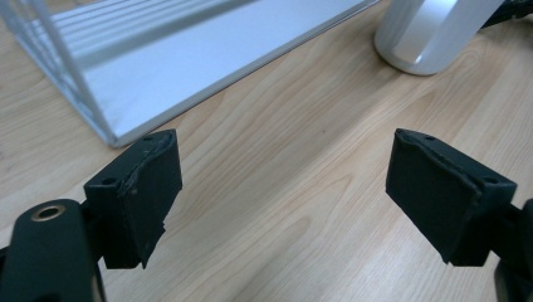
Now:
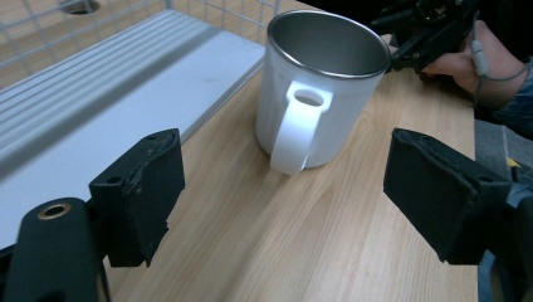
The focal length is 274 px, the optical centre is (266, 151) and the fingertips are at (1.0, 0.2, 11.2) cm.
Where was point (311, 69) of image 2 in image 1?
out of view
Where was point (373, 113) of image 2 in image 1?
[482, 53]
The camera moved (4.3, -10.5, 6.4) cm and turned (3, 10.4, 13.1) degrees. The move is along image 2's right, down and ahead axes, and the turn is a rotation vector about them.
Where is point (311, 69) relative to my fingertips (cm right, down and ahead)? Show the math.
In image 1: out of view, so can't triangulate
Depth ≈ 16.9 cm
Right of the camera = (x - centre x) × depth / focal length = (311 - 266) × 16.9 / 274 = 2.8 cm
Down from the camera = (y - centre y) × depth / focal length = (69 - 151) × 16.9 / 274 = -5.1 cm
Offset = (right, down, depth) - fingertips = (2.8, -5.1, 16.9) - (1.0, 0.2, 11.2) = (1.8, -5.3, 5.7) cm
Between the fingers? no
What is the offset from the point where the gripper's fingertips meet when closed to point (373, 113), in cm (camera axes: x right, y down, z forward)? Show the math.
In image 1: (482, 53)
Lens distortion: small
Without the rotation = (482, 53) rotated by (-3, -10.4, -13.1) degrees = (386, 43)
Disparity in y = 43 - 113 = -70 px
Pixels from centre = 43 - 151 = -108 px
Depth = (focal length × move down - pixels from centre × move ahead) / disparity = (274 × (-10.5) - (-108) × 6.4) / (-70) = (-2877 - (-691.2)) / (-70) = -2185.8 / (-70) = 31.2 cm
Right of the camera = (x - centre x) × depth / focal length = (373 - 266) × 31.2 / 274 = 12.2 cm
Down from the camera = (y - centre y) × depth / focal length = (113 - 151) × 31.2 / 274 = -4.3 cm
Offset = (right, down, depth) - fingertips = (12.2, -4.3, 31.2) - (1.0, 0.2, 11.2) = (11.2, -4.5, 20.0) cm
Between the fingers? no
